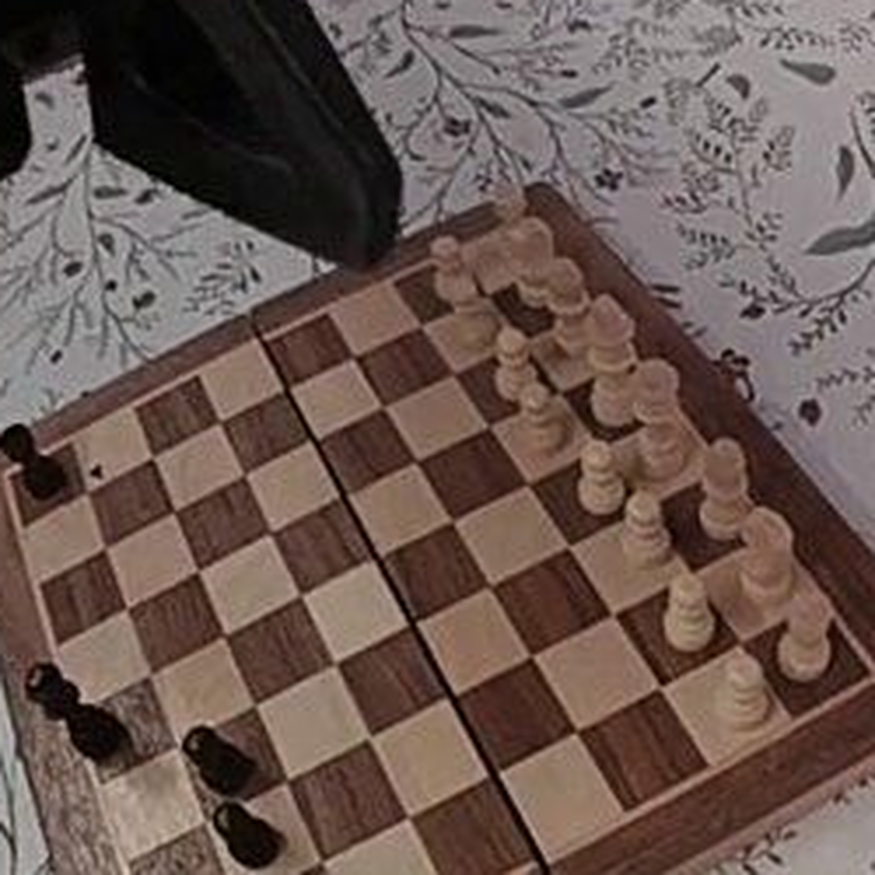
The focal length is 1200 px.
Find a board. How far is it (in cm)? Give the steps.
Pixel: (309, 547)
Edges: (43, 812), (776, 445)
Apparent span = sqrt((776 - 43)^2 + (812 - 445)^2) = 820 px
Physical span: about 28.4 cm
Distance from the camera = focal length * physical span / apparent span = 1200 * 28.4 / 820 = 41.6 cm
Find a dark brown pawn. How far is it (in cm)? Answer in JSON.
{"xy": [250, 841], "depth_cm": 35.6}
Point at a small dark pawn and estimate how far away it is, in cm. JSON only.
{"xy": [225, 771], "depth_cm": 37.0}
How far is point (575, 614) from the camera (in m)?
0.387
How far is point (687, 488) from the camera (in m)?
0.406
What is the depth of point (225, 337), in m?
0.483
